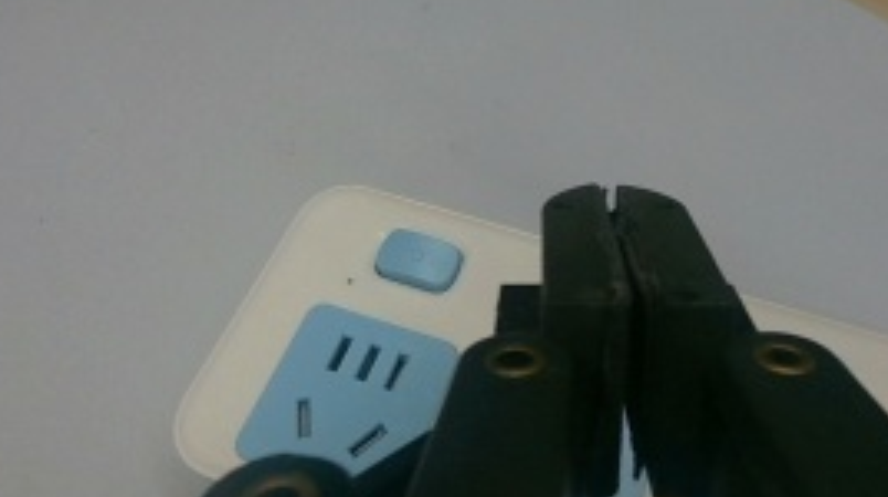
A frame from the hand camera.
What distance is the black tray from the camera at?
I don't see any black tray in this image.
how long is the blue switch
Around 1.8 centimeters.
